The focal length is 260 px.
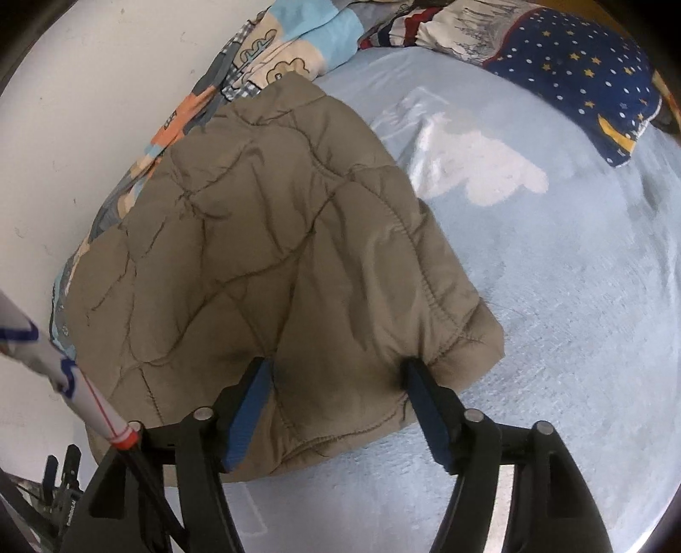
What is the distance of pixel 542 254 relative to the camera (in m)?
0.134

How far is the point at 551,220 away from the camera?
13.7cm

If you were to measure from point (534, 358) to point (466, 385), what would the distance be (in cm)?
5.4

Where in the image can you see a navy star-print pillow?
[574,72]

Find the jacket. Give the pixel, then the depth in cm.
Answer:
(255, 238), 13.9 cm

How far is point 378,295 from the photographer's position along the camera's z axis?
0.364 ft

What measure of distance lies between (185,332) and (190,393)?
0.037 m

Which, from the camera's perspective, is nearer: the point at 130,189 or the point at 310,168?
the point at 310,168

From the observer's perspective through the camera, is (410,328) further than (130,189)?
No

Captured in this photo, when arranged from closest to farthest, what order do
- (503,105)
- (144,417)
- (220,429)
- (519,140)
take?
(220,429) → (144,417) → (519,140) → (503,105)

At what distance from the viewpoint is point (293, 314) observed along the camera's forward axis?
125 millimetres

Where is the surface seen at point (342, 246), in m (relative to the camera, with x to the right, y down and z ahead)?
(0.003, -0.022, 0.121)

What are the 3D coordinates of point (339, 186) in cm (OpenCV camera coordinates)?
(0.1, -5.7, 13.1)

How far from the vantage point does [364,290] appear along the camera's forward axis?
113 mm

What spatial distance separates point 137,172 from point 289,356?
0.619m

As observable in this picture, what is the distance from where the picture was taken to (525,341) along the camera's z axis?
0.405 ft

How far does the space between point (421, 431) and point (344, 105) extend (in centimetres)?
22.1

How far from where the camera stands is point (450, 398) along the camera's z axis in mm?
80

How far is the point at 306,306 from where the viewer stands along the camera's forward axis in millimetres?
123
